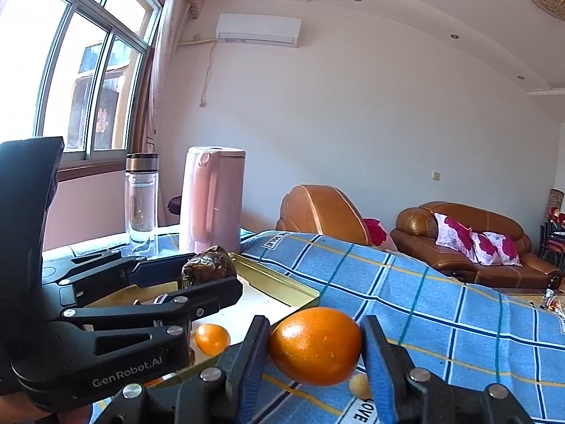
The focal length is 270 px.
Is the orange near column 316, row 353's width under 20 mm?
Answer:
no
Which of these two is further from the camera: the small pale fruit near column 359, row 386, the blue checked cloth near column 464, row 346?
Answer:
The blue checked cloth is the more distant one.
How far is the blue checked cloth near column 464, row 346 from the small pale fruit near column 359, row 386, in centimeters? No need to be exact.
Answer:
Looks like 20 cm.
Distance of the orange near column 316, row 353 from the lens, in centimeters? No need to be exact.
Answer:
10 cm.
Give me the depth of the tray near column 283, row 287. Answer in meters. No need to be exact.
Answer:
0.40 m.
